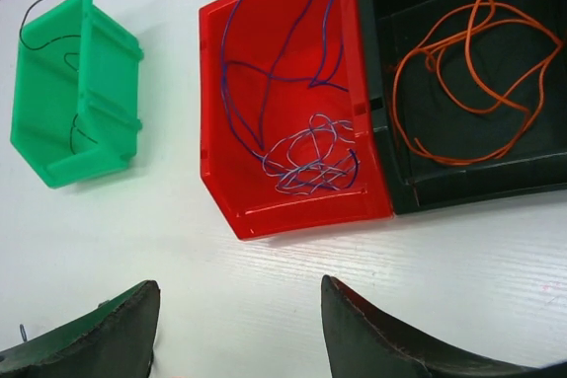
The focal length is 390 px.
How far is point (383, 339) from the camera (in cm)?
8.6
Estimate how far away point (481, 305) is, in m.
0.245
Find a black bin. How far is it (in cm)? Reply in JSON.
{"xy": [394, 22], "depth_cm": 29.7}
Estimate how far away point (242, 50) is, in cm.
31.4
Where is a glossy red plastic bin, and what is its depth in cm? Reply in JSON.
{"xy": [258, 211], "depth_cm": 28.5}
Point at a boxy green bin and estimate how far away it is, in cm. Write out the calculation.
Position in the image: (60, 134)
Opposite edges: (15, 90), (136, 94)
Size in the image = √((136 − 15)² + (94 − 90)²) = 121 px
Actual size ≈ 12.9 cm
Depth = focal length × actual size ÷ size in the image = 390 × 12.9 ÷ 121 = 41.6 cm
